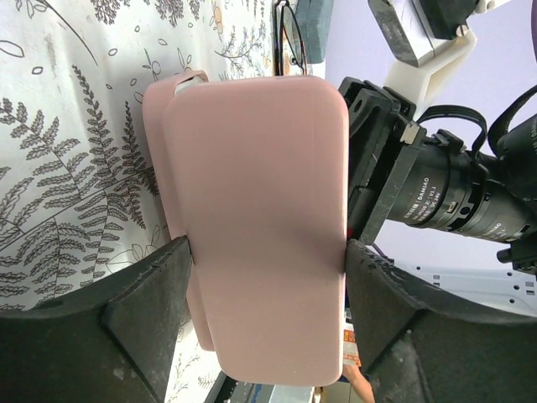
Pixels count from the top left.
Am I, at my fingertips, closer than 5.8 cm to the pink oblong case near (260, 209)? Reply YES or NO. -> YES.
